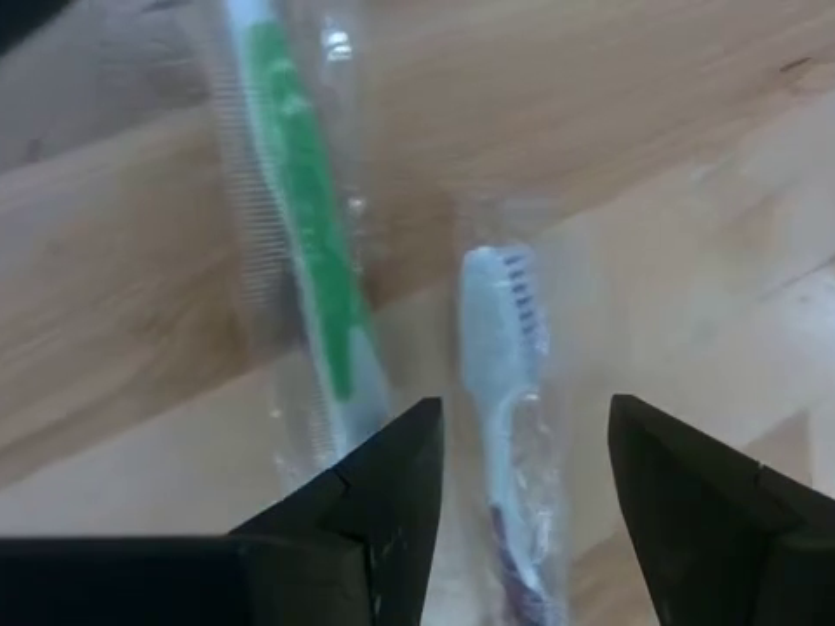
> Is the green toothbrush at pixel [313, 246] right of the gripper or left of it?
It's left for the green toothbrush at pixel [313, 246].
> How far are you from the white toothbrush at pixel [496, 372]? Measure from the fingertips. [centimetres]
1.1 centimetres, roughly.
